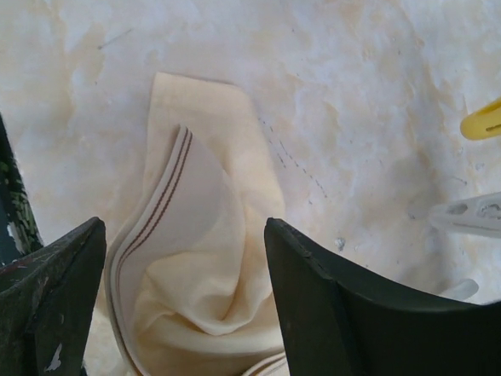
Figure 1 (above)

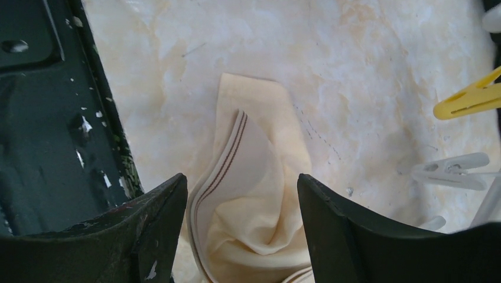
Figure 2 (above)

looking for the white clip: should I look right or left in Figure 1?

right

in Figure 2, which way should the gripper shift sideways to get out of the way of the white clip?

left

